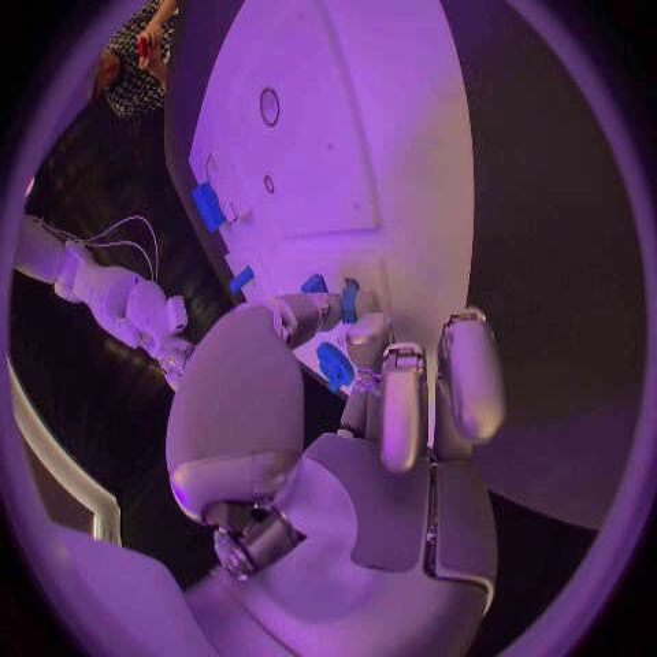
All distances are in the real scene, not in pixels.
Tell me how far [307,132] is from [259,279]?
0.651 feet

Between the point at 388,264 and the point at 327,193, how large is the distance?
0.054 m

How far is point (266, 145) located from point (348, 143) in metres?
0.075

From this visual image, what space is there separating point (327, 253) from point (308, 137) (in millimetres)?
71

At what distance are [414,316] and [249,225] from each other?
20.2 cm

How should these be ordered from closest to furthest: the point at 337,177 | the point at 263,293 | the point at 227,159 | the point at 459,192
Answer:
the point at 459,192 < the point at 337,177 < the point at 227,159 < the point at 263,293

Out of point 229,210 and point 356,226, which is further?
point 229,210

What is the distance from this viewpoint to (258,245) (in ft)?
0.698

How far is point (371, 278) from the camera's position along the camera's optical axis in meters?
0.128

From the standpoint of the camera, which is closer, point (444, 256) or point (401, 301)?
point (444, 256)

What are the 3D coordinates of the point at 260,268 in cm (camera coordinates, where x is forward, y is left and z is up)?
(23.8, 9.9, 6.7)

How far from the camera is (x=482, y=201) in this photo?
0.208ft

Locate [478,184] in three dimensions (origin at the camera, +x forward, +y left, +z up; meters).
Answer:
(0.061, -0.068, 0.055)

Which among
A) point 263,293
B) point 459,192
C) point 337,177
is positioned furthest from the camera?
point 263,293

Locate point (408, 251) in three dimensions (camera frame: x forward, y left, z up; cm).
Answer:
(10.4, -4.6, 3.8)

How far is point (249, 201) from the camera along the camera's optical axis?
6.80 inches

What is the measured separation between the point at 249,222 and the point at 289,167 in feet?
0.373

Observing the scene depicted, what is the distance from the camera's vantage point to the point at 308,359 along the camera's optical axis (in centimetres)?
32.0

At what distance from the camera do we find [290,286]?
210 millimetres

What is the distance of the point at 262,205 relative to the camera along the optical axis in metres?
0.159

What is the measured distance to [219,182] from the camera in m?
0.162

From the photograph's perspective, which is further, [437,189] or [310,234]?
[310,234]

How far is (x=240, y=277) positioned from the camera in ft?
0.783
